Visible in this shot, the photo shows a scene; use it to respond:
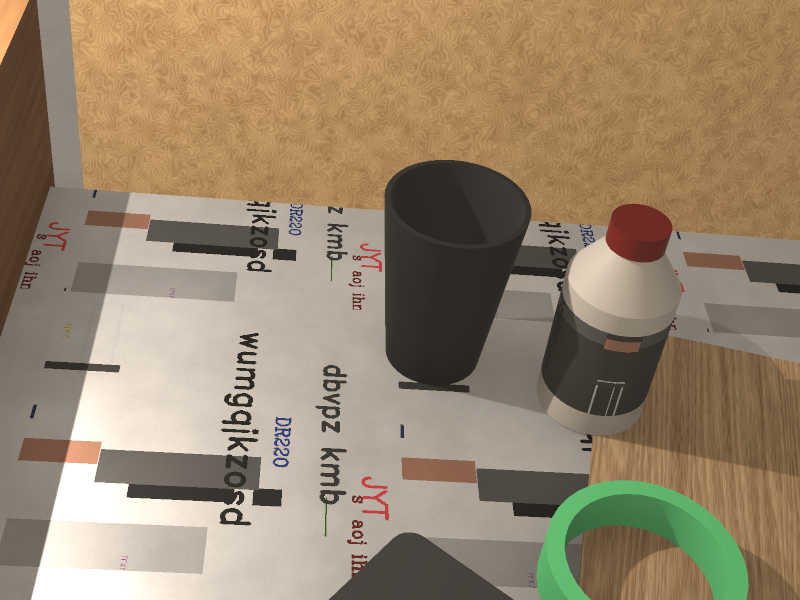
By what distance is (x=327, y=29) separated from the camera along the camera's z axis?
34.91 inches

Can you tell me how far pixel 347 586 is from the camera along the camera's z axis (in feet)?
1.743

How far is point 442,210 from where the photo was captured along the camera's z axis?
0.642m

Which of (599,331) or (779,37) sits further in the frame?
(779,37)

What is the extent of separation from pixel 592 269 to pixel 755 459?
0.476ft

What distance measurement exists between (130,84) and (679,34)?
0.421 m

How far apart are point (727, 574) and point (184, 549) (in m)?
0.250

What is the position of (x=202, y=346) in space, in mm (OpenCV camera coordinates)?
(-109, 26, 652)

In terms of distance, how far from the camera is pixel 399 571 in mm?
541

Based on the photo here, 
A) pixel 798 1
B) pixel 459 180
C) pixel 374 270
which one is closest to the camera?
pixel 459 180

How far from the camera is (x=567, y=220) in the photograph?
1.011m

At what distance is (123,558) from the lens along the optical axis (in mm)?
541

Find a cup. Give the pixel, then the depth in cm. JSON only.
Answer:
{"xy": [442, 276], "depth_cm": 58.7}

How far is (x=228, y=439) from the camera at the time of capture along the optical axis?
0.603m

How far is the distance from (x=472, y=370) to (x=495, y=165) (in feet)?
1.148

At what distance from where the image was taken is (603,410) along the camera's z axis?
61.8 cm

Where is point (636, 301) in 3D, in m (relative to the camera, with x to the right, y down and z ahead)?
(0.115, 0.001, 0.576)

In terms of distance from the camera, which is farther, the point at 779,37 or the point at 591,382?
the point at 779,37
